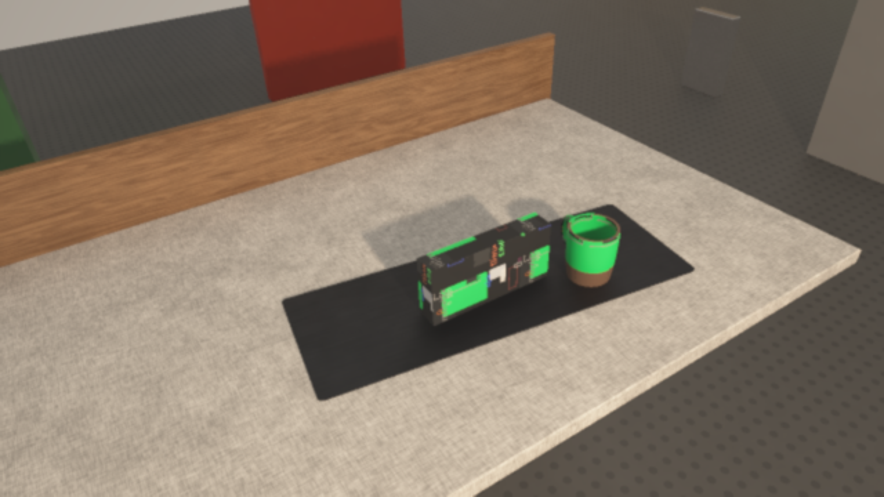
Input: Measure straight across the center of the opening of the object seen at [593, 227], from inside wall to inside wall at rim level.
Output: 6.6 cm
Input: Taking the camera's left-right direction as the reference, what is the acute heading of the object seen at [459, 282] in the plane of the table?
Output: 32°
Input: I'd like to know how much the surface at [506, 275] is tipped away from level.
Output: 90°
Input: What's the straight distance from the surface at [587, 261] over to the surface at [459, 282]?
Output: 19.3 cm
